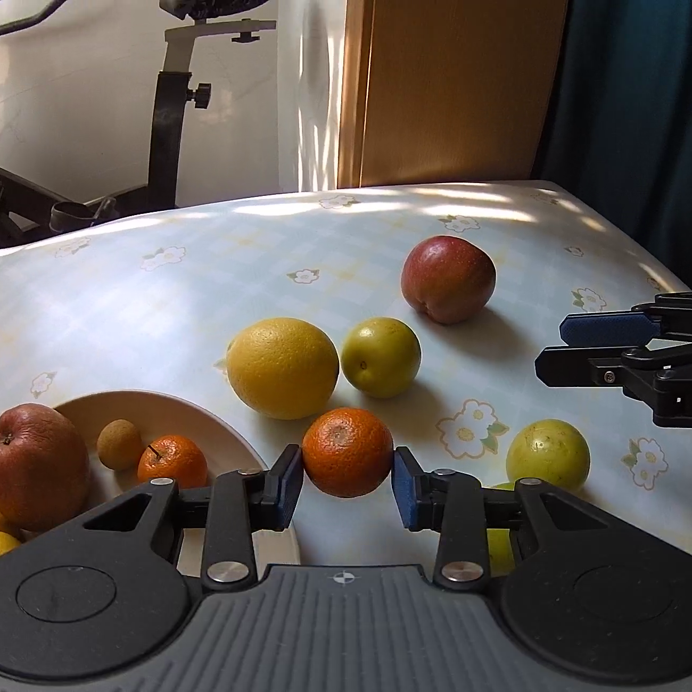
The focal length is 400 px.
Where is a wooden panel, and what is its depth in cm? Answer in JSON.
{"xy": [447, 90], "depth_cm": 42.1}
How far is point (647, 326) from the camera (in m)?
0.166
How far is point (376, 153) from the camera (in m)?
0.472
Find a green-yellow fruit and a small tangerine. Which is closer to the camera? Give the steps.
Green-yellow fruit: at (380, 357), depth ≈ 21.6 cm
Small tangerine: at (347, 452), depth ≈ 14.2 cm
Compare the depths: 14.2 < 21.6
Answer: small tangerine
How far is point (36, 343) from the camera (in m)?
0.255
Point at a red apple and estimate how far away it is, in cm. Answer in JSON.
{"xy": [447, 280], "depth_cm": 25.7}
